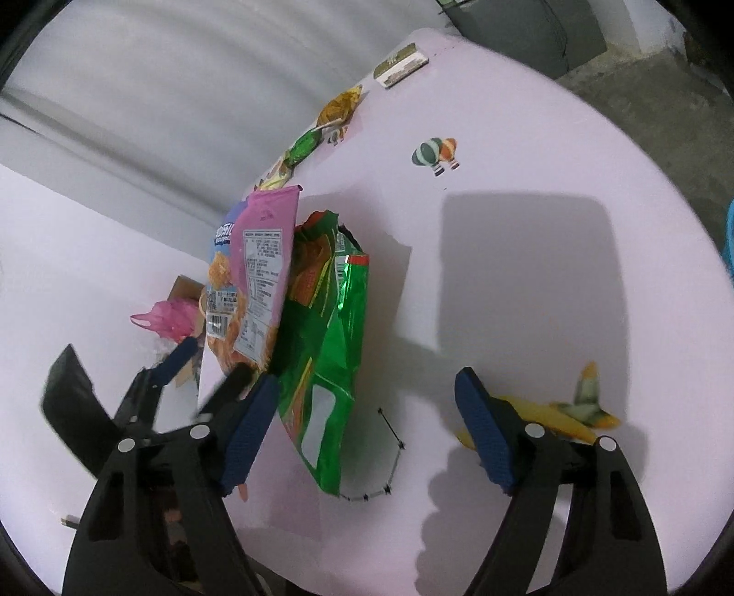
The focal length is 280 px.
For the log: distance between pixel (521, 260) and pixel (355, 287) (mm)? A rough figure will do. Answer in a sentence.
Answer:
The 3D distance between pixel (521, 260) and pixel (355, 287) comes to 81 mm.
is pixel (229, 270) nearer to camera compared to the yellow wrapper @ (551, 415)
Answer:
nope
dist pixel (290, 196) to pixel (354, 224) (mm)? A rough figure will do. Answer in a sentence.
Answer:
The Euclidean distance from pixel (290, 196) to pixel (354, 224) measures 59 mm.
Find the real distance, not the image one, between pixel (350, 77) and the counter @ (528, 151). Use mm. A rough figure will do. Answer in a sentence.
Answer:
Between pixel (350, 77) and the counter @ (528, 151), the distance is 861 mm.
